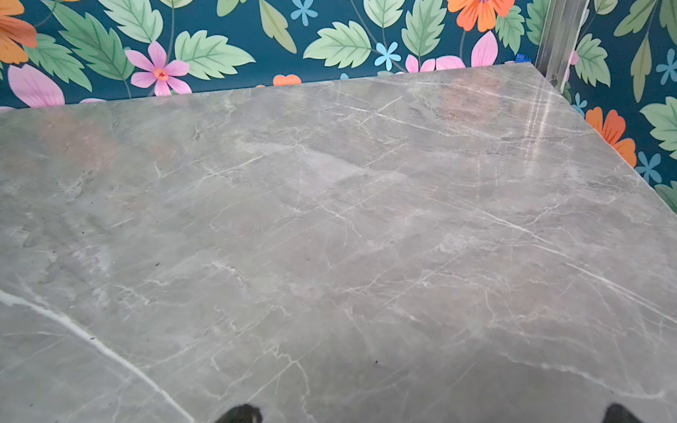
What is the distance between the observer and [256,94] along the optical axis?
1.359 feet

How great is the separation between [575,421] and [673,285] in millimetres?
114

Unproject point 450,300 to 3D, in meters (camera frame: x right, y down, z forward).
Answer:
(0.068, 0.051, 0.202)

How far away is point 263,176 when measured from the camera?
31.3cm

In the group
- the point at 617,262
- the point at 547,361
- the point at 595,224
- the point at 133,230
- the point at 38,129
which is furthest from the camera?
the point at 38,129

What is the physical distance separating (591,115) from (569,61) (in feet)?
0.250

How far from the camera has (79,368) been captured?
0.726 feet

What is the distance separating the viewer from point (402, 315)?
202mm

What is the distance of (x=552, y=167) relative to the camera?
268 mm

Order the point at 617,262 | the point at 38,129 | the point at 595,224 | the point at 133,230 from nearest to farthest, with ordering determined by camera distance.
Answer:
the point at 617,262 → the point at 595,224 → the point at 133,230 → the point at 38,129

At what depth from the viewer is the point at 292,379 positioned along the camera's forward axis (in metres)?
0.191

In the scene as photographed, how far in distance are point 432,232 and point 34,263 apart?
10.29 inches

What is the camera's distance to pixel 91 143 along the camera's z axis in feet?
1.246

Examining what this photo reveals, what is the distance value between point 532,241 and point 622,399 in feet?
0.335

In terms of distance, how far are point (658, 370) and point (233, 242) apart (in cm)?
27.0

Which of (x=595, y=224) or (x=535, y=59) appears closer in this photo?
(x=595, y=224)

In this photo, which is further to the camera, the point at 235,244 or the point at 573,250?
the point at 235,244

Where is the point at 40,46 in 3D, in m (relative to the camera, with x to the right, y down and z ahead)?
(-0.288, -0.155, 0.443)

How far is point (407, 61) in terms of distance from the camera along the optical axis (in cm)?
44.1

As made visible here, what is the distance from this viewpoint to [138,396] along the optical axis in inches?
7.97

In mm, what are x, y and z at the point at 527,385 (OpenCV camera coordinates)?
(96, 84, 161)

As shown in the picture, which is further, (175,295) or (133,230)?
(133,230)

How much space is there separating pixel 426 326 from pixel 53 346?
204 millimetres
